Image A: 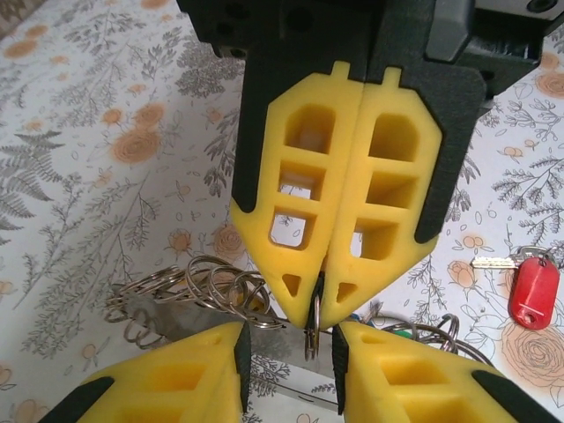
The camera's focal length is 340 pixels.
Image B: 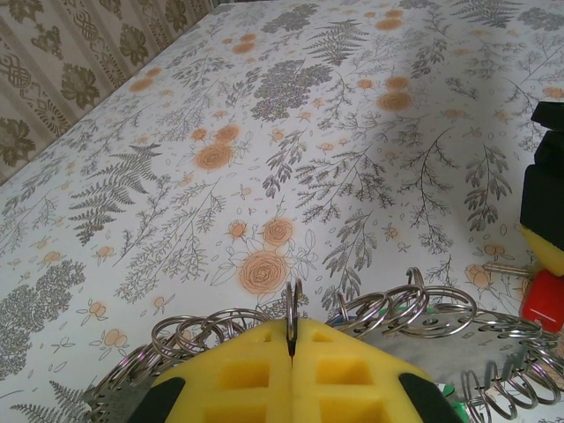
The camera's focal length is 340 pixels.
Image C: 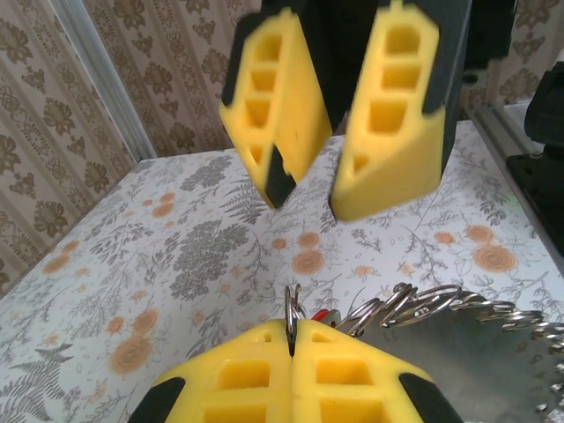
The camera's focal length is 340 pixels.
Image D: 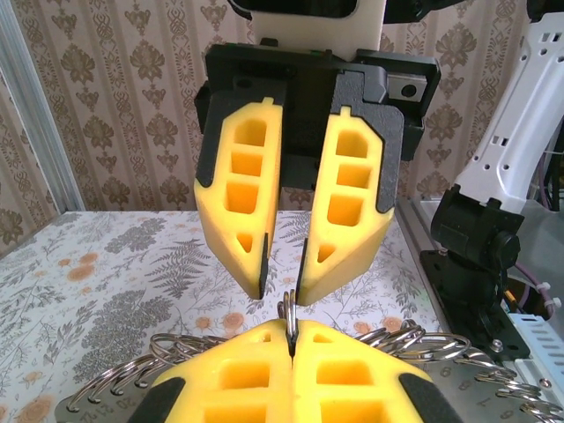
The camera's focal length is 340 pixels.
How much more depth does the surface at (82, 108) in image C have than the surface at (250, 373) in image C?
63.1 cm
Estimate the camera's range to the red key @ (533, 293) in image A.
21.0 cm
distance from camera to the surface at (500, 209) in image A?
25.1 cm
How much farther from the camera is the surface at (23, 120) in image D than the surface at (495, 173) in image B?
38.2 cm
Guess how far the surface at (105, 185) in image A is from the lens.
29.2 cm
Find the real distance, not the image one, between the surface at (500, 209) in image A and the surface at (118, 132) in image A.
33.7 cm
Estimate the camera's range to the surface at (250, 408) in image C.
5.9 cm
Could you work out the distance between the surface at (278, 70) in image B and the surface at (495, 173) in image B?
33.1 cm
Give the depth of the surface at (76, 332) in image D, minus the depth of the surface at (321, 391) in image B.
37.7 cm
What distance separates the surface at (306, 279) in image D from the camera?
10.2 cm
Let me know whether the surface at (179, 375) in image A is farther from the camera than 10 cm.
no
